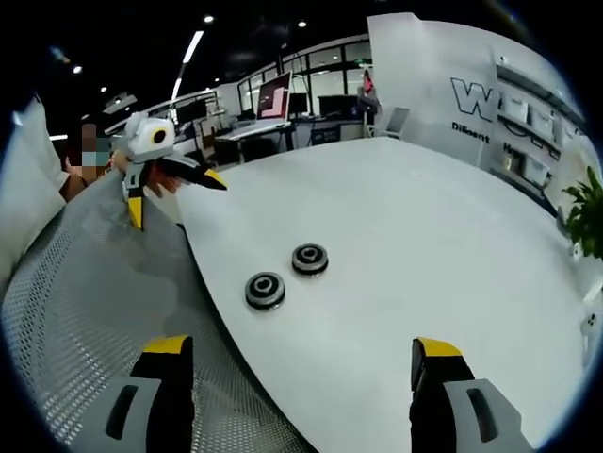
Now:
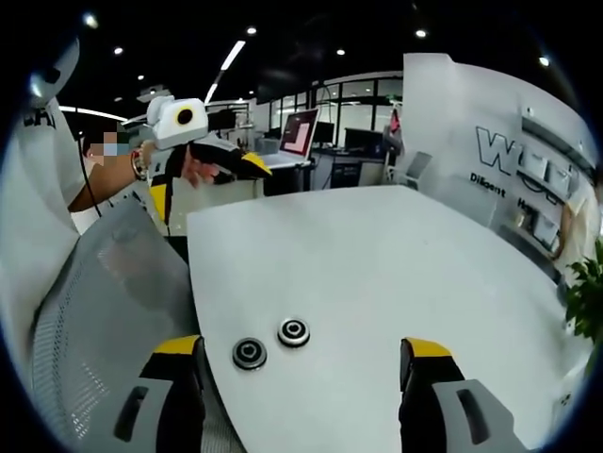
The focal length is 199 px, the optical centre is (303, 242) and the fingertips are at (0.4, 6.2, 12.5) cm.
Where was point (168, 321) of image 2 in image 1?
[167, 283]
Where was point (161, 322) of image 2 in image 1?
[160, 284]
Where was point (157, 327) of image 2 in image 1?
[156, 289]
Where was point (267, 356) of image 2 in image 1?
[285, 288]
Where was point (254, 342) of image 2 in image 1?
[269, 275]
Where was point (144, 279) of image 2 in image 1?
[136, 247]
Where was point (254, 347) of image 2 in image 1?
[270, 280]
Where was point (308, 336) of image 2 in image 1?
[326, 261]
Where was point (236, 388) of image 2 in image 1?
[252, 333]
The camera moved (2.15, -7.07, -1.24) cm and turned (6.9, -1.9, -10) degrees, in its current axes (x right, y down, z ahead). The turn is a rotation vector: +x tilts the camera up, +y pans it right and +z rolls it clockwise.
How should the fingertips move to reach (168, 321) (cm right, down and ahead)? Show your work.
Same point in image 1: (167, 283)
Lens distortion: too large to triangulate
Estimated depth ≈ 22.7 cm
Right of the camera ≈ -19.8 cm
Down from the camera ≈ 11.5 cm
Offset = (right, down, depth) - fingertips = (-19.8, 11.5, 22.7) - (0.4, 6.2, 12.5) = (-20.2, 5.3, 10.2) cm
Would closing now pinch that exact spot? no
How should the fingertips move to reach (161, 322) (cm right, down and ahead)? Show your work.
Same point in image 1: (160, 284)
Lens distortion: too large to triangulate
Estimated depth ≈ 21.1 cm
Right of the camera ≈ -19.8 cm
Down from the camera ≈ 11.1 cm
Offset = (right, down, depth) - fingertips = (-19.8, 11.1, 21.1) - (0.4, 6.2, 12.5) = (-20.2, 4.9, 8.6) cm
Would closing now pinch that exact spot? no
